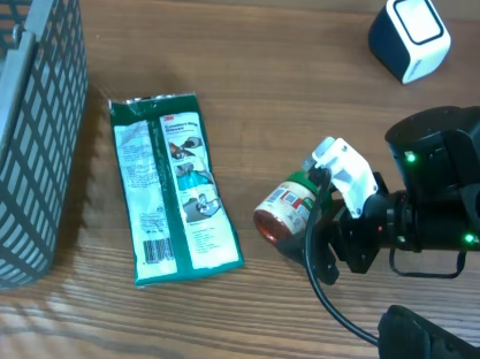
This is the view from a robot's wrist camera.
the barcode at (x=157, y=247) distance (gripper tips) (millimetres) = 380
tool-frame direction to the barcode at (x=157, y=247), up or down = down
